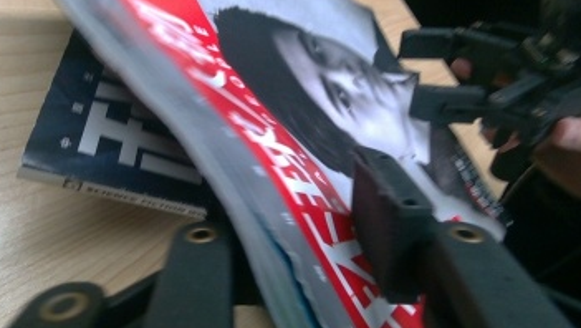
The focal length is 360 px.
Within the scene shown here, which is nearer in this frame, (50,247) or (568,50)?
(50,247)

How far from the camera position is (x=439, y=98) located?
225 mm

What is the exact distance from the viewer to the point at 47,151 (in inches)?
3.74

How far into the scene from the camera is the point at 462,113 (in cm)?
23.0

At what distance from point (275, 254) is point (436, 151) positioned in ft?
0.650

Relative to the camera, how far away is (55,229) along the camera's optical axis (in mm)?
139

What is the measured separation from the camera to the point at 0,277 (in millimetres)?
122

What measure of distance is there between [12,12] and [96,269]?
0.128 meters

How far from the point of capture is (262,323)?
180mm

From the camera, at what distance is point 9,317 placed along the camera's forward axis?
119 millimetres

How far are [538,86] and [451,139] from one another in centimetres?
6.1

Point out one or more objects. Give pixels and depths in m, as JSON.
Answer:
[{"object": "cover", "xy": [295, 100], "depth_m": 0.172}, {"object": "dark blue book", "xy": [113, 139], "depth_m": 0.108}]

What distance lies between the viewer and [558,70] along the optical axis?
230 millimetres

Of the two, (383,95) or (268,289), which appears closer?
(268,289)

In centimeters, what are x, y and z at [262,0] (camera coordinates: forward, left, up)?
(19.5, 1.6, 9.0)

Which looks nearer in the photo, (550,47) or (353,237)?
(353,237)

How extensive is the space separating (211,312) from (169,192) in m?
0.067

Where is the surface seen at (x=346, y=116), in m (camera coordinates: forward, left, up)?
(0.197, -0.030, 0.026)
